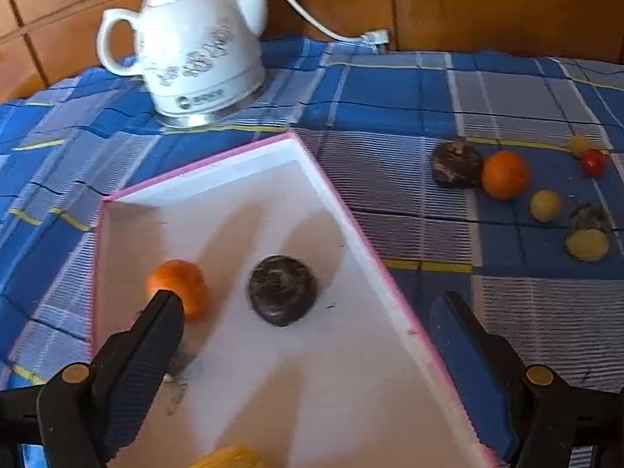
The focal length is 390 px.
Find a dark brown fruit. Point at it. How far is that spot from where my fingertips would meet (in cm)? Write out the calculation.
Where the fingertips would meet: pixel (305, 290), depth ~ 13.1 cm
Dark brown fruit: pixel (283, 286), depth ~ 22.5 cm
Forward = object depth - fingertip depth = 22.5 - 13.1 = 9.4 cm
Right of the fingertips ~ -1.4 cm
Down from the fingertips ~ 2.2 cm
Straight-line distance = sqrt(forward**2 + right**2 + down**2) = sqrt(9.4**2 + (-1.4)**2 + 2.2**2) = 9.8 cm
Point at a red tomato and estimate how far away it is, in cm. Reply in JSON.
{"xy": [592, 161], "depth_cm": 28.5}
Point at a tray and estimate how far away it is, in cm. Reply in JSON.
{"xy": [345, 399], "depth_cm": 19.0}
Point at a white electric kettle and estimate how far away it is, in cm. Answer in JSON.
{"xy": [199, 62], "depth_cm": 39.4}
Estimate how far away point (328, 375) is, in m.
0.203
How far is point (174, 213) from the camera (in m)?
0.325
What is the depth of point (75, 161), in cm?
41.6
